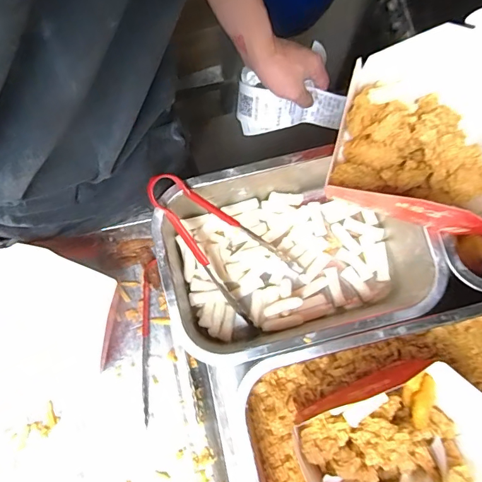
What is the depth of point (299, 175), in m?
0.470
